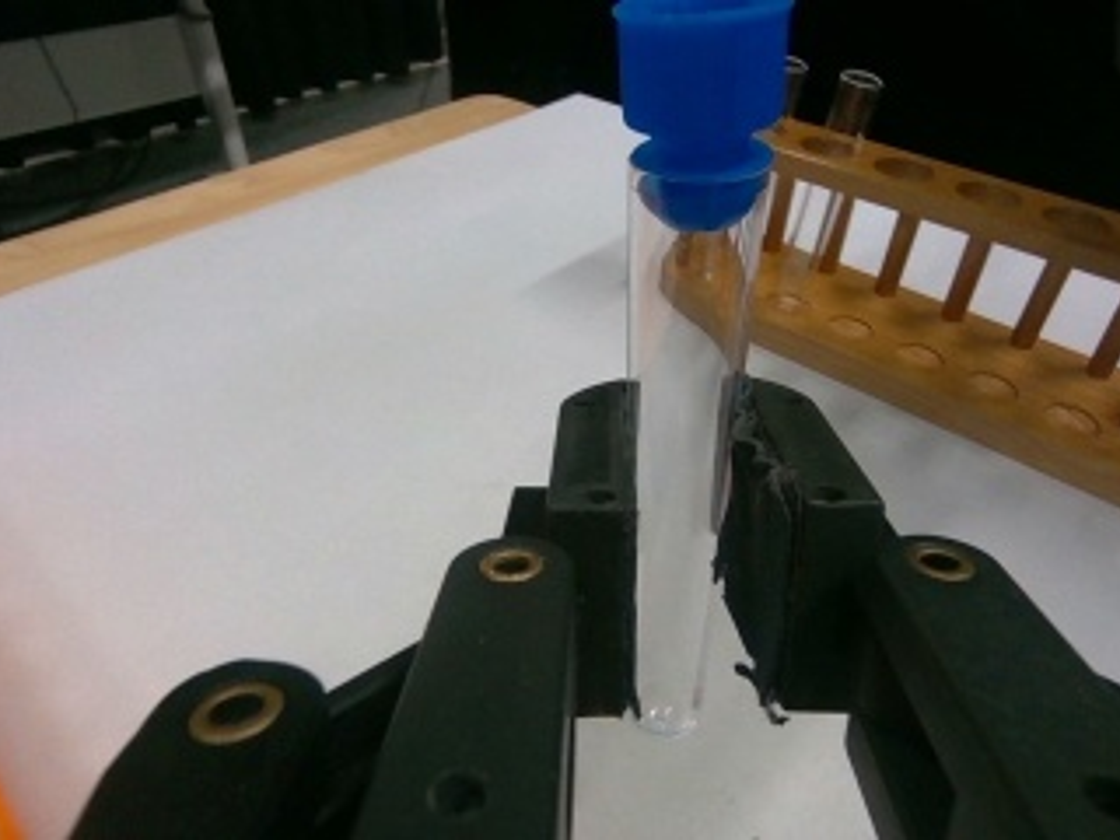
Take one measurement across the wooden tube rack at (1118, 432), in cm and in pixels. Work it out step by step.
True size ≈ 9.0 cm
Opposite edges: (997, 448), (1067, 202)
Size in the image = sqrt((1067 - 997)^2 + (448 - 202)^2) = 256 px
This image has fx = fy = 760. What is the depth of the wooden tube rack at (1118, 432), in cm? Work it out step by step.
Distance from the camera = focal length * true size / size in the image = 760 * 9.0 / 256 = 26.7 cm
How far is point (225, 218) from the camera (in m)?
0.439
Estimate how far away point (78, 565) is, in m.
0.231
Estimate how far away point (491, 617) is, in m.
0.064
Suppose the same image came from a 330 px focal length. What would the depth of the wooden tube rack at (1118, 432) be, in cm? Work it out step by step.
Distance from the camera = focal length * true size / size in the image = 330 * 9.0 / 256 = 11.6 cm
